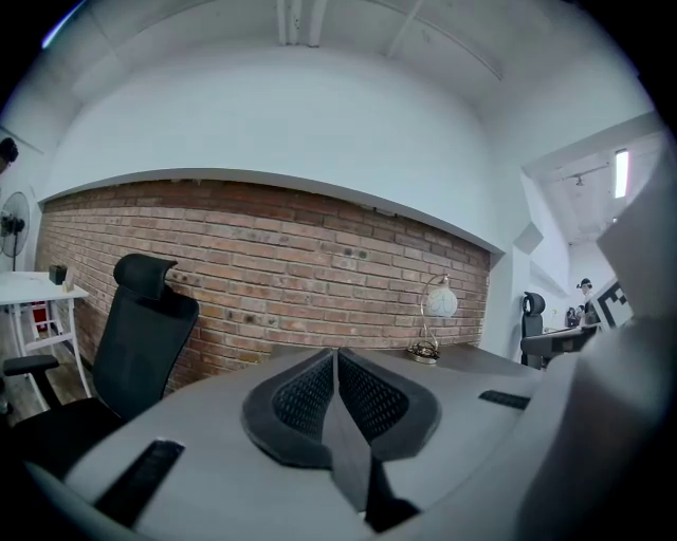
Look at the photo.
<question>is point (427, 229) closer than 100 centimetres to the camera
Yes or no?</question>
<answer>yes</answer>
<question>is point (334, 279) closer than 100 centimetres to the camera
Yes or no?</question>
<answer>yes</answer>
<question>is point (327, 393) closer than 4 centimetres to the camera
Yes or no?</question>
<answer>no</answer>
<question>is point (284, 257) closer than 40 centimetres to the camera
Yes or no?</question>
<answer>no</answer>
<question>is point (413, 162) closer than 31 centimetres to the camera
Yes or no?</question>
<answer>no</answer>
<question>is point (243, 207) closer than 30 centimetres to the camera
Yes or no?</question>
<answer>no</answer>
